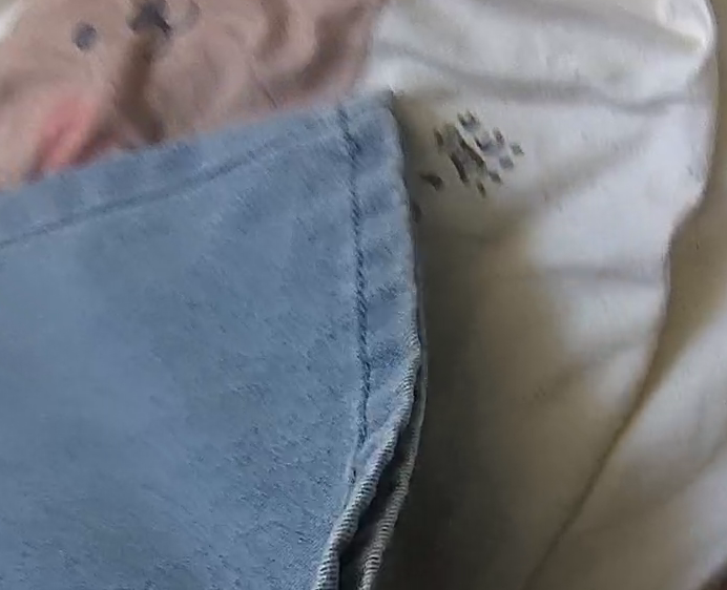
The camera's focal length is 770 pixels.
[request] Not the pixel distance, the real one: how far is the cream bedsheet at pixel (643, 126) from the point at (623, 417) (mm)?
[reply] 85 mm.
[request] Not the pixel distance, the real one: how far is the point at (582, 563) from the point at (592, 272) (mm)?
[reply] 84 mm.
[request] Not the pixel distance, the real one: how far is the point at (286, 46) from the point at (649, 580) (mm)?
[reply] 202 mm.
